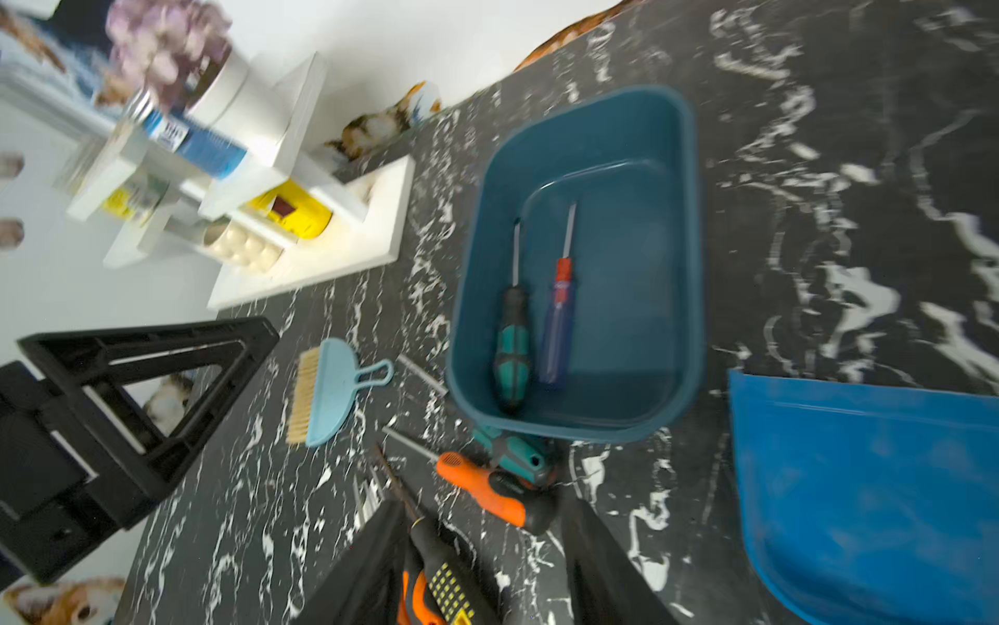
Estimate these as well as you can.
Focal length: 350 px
With the gripper not moving, is it right or left that the blue dustpan near (869,467) must go in the image to align with it?
[A] right
[B] left
=> [B] left
Using the blue dustpan near (869,467) as the origin, is the ribbed teal-and-black screwdriver near (511,363) up or down along the image's vertical axis?
[A] down
[B] up
=> [B] up
Can you tell if your hand is to the right of the orange-handled screwdriver near (525,506)?
[A] Yes
[B] No
=> [B] No
